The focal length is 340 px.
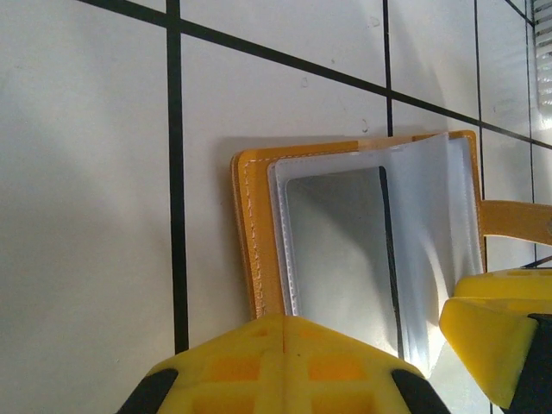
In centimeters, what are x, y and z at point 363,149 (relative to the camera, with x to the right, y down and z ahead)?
(3.4, -2.3, 13.2)

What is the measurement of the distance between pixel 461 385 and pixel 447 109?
0.153 metres

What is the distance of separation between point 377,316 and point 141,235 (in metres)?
0.096

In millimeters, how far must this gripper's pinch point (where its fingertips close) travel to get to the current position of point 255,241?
26

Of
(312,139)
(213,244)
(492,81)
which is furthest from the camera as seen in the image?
(492,81)

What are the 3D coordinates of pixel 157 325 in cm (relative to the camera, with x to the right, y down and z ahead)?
(-3.0, 3.0, 8.6)

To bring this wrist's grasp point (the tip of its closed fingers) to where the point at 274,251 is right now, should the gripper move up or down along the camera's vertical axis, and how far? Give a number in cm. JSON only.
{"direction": "up", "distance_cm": 2.2}

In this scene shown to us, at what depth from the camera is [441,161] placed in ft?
0.542

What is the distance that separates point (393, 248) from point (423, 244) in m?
0.021

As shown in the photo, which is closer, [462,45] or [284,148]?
[284,148]

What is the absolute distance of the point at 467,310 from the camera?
0.429 ft

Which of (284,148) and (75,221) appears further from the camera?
(284,148)

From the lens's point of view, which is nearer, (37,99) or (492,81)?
(37,99)

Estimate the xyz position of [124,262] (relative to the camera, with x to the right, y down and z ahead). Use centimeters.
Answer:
(-3.6, 1.3, 8.2)

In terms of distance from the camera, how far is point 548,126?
308mm

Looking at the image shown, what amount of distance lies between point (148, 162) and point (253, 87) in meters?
0.042

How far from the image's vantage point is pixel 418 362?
153mm

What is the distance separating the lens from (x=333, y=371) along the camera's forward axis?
68 millimetres

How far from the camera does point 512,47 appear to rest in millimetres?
254

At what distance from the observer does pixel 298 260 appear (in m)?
0.108

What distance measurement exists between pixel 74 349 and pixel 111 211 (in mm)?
32

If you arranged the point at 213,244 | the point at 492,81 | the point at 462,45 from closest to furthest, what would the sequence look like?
the point at 213,244, the point at 462,45, the point at 492,81

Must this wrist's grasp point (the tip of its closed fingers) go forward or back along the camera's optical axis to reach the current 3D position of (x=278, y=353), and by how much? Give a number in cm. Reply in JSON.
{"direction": "back", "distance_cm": 2.3}

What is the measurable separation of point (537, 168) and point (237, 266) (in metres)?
0.300

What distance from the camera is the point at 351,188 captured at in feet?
0.413

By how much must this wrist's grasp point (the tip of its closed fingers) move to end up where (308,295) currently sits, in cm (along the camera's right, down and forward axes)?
(1.0, -0.6, 1.7)

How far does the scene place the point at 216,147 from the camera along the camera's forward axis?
98mm
